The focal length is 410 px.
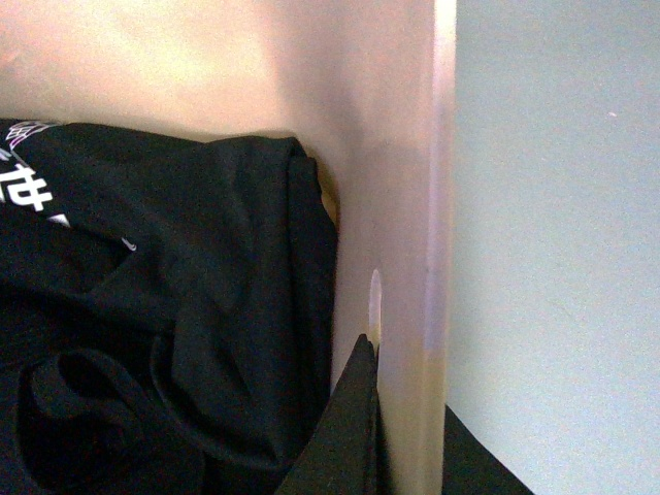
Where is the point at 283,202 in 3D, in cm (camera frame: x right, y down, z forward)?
(-2.2, -2.3, 19.1)

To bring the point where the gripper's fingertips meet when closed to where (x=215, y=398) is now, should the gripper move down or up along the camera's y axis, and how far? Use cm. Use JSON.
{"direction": "down", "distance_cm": 4.4}

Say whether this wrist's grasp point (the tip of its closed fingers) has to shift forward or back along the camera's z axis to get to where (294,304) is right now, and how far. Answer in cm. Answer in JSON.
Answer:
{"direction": "forward", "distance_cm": 8.8}

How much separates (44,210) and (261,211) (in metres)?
0.123

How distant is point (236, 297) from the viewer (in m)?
0.190

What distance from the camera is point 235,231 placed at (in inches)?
7.71

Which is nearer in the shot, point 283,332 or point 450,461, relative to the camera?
point 450,461

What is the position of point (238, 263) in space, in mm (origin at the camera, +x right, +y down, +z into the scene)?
(-43, 5, 192)

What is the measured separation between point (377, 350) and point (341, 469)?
3.0cm

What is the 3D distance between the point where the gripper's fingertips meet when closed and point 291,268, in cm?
9.5

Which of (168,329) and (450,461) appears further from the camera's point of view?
(168,329)

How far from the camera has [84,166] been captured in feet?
0.660

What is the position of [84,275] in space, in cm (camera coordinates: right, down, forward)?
(-12.8, 1.2, 21.2)

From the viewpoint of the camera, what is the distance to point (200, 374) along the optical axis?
0.616 ft

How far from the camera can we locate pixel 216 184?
0.199m

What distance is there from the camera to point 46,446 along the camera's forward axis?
18.5 cm

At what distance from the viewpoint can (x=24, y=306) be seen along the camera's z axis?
208 mm

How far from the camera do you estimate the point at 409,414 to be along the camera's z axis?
0.069m

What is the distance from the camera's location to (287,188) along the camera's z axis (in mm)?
193

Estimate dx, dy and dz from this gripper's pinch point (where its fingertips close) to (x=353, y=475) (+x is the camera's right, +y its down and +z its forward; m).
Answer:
(-0.004, 0.010, -0.040)

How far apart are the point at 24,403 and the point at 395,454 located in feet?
0.626

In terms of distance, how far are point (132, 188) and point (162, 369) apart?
88mm

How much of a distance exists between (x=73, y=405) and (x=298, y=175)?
5.94 inches

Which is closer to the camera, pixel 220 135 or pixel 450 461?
pixel 450 461

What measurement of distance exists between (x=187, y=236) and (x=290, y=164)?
59mm
